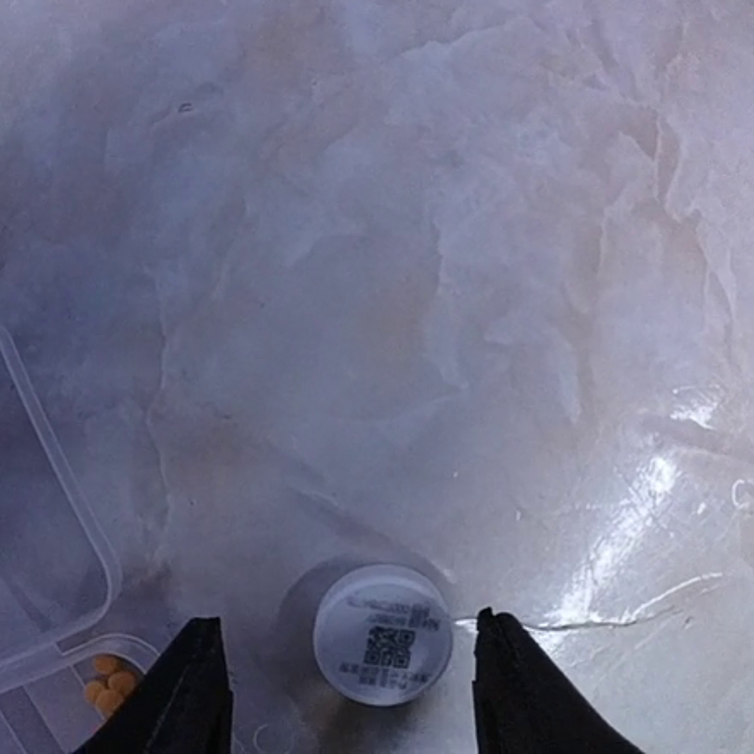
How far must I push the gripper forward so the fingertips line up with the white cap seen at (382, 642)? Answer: 0.7 cm ahead.
